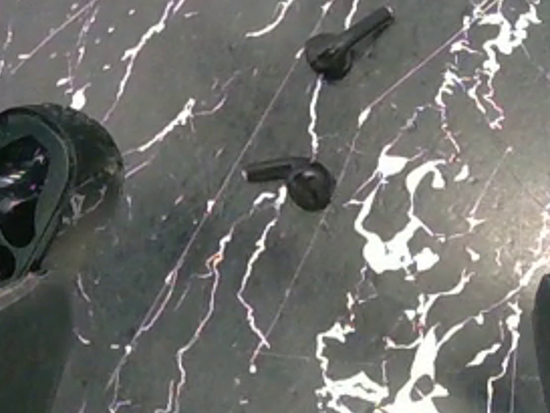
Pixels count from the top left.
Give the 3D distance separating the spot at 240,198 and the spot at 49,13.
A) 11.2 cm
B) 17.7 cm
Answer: A
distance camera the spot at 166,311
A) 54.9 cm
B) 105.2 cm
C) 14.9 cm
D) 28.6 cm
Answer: D
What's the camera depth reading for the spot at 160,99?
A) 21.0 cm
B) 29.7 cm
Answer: B
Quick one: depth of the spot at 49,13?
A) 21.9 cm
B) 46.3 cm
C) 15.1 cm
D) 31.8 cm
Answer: D
